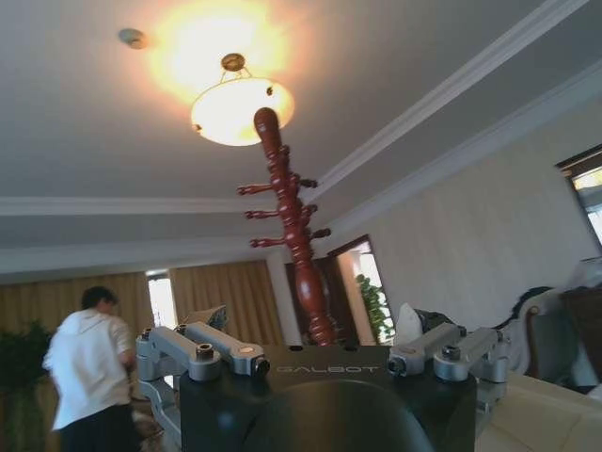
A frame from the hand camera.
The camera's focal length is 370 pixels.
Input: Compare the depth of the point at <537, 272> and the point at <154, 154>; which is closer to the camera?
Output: point at <154, 154>
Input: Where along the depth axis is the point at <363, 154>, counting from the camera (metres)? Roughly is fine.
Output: 3.6
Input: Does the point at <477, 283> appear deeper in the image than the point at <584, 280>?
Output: yes
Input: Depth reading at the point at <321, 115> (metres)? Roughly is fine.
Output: 2.9
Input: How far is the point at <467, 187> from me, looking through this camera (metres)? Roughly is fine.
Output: 3.8
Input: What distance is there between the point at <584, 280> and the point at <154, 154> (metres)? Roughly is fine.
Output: 3.4
